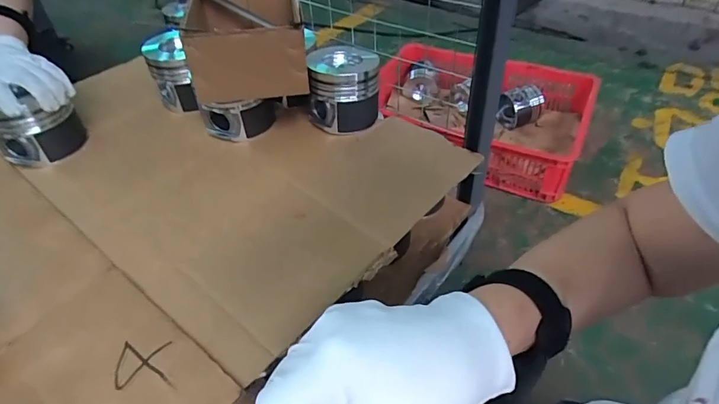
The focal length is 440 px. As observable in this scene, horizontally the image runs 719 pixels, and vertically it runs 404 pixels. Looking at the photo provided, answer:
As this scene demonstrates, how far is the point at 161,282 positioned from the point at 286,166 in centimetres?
22.5

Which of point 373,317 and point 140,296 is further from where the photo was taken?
point 140,296

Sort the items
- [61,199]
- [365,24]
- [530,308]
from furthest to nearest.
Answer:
[365,24] → [61,199] → [530,308]

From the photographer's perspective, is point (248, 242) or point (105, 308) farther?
point (248, 242)

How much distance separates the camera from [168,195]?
615 mm

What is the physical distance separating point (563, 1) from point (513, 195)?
3.984 feet

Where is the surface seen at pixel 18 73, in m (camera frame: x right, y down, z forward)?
(-0.455, -0.172, 0.583)

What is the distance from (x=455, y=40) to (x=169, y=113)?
4.577 feet

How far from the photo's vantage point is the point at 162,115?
741 mm

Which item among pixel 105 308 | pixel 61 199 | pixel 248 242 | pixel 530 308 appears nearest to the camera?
pixel 530 308

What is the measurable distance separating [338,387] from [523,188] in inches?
40.25

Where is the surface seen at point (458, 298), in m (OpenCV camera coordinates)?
(0.059, 0.058, 0.260)

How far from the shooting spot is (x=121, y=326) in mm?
443

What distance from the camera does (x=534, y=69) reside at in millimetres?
1311

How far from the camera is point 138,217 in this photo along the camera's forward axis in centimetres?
58.1

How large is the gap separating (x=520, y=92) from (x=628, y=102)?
1.355ft

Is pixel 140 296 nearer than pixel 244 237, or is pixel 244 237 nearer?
pixel 140 296

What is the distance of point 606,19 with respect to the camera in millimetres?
1820

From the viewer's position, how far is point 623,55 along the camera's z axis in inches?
64.22

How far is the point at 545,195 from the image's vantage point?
3.566ft

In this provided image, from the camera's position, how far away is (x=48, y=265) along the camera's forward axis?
20.13 inches

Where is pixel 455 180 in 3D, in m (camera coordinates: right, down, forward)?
(0.131, -0.030, 0.600)

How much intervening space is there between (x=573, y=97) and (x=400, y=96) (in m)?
0.520
